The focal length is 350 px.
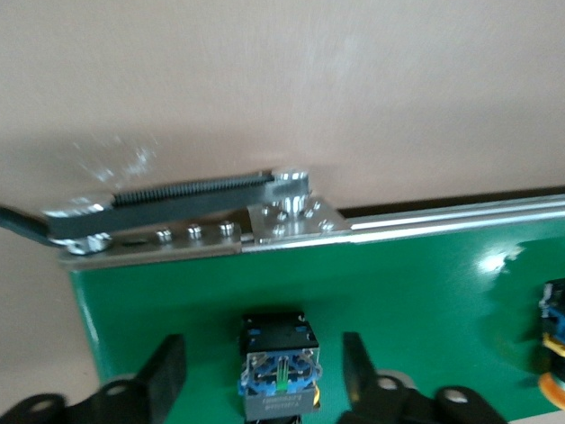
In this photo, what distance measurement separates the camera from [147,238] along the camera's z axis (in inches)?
6.46

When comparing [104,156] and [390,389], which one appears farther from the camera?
[104,156]

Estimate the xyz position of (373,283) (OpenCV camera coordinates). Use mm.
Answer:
(47, 37, 178)

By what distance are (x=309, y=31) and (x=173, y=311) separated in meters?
0.170

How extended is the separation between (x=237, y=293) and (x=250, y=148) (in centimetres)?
9.2

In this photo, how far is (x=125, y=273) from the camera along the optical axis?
157mm

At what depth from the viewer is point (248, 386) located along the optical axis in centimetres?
16.4

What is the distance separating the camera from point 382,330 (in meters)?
0.189

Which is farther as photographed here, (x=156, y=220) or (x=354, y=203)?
(x=354, y=203)

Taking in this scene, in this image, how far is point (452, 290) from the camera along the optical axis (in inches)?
7.46

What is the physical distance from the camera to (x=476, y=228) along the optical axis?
0.590 feet

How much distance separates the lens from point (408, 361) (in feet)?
0.654

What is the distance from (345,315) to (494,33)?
0.659 ft

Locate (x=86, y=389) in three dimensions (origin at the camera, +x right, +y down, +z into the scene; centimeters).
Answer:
(-14.1, 12.8, 25.0)

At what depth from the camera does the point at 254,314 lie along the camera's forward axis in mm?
174

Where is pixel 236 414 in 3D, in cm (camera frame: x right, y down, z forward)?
(-2.6, 11.2, 19.1)

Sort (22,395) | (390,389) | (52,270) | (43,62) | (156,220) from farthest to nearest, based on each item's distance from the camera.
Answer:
(22,395)
(52,270)
(43,62)
(156,220)
(390,389)

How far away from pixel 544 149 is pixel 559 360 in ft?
0.481

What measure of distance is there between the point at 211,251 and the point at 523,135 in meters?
0.235

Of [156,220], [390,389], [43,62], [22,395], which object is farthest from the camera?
[22,395]

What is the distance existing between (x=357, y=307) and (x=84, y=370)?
200 mm

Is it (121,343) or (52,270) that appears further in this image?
(52,270)

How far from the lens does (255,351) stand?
15.7 cm
